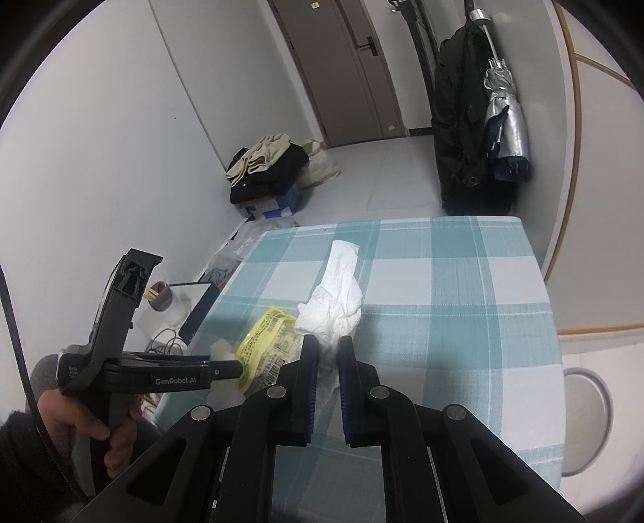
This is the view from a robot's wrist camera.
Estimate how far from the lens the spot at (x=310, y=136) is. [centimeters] 219.4
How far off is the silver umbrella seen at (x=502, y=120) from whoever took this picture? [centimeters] 24.6
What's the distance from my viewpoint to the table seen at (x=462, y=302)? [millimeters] 217
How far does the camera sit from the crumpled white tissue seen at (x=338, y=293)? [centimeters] 13.2
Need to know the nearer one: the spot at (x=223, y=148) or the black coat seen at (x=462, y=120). black coat seen at (x=462, y=120)
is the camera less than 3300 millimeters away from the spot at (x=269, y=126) yes
